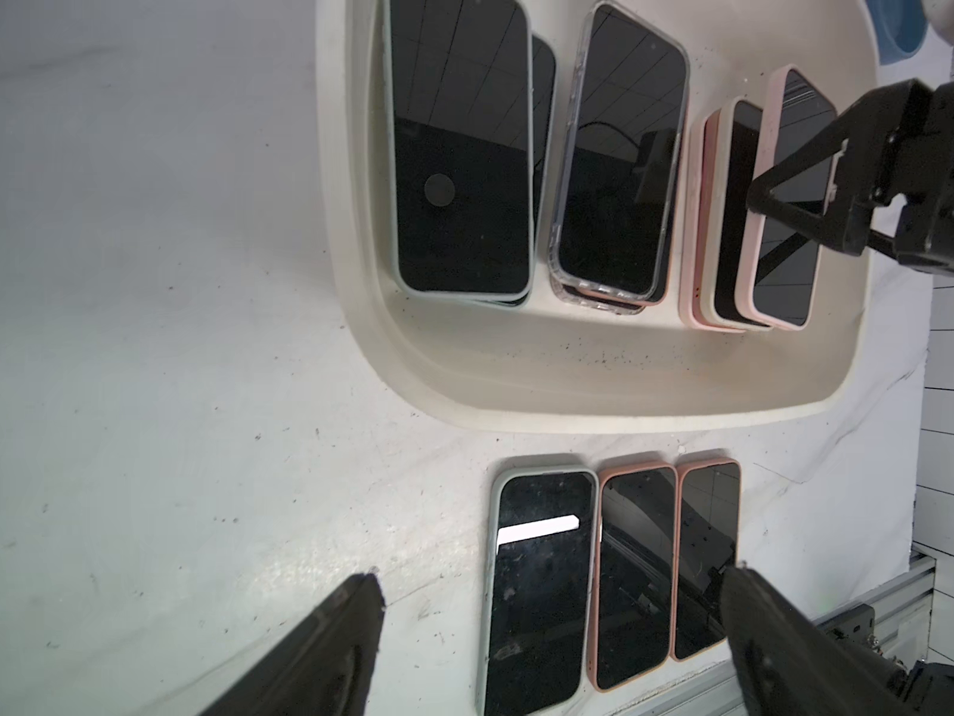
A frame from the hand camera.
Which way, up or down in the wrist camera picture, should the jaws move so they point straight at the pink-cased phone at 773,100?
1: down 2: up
2
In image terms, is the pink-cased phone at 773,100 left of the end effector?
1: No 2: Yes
1
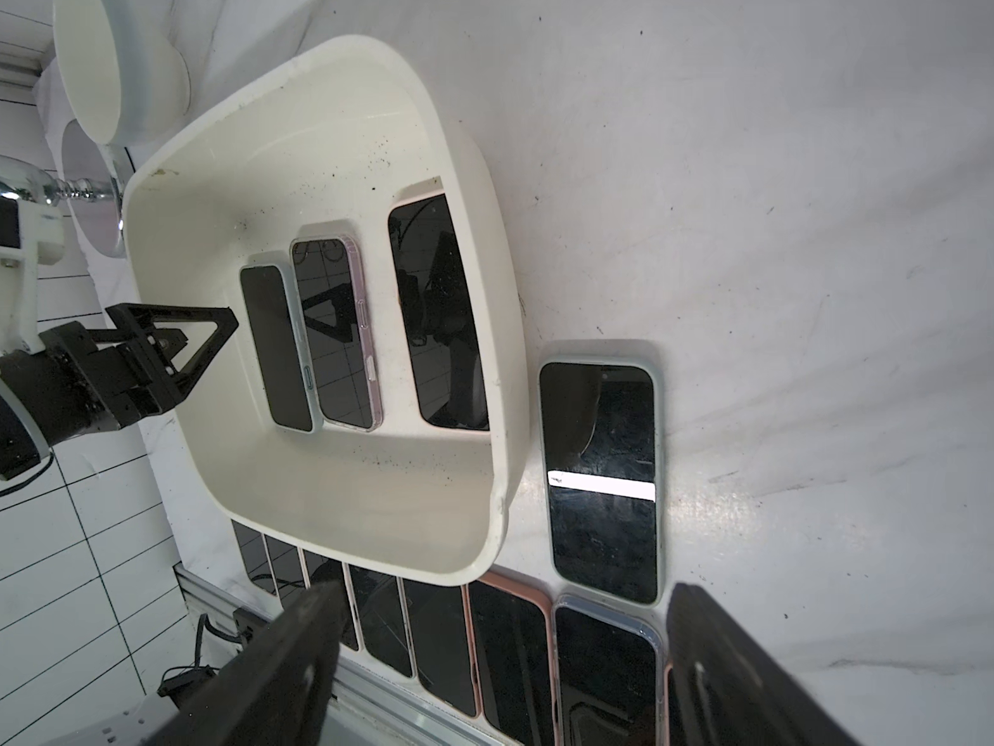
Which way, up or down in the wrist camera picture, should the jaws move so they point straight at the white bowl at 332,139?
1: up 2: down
1
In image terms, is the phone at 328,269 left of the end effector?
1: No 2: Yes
2
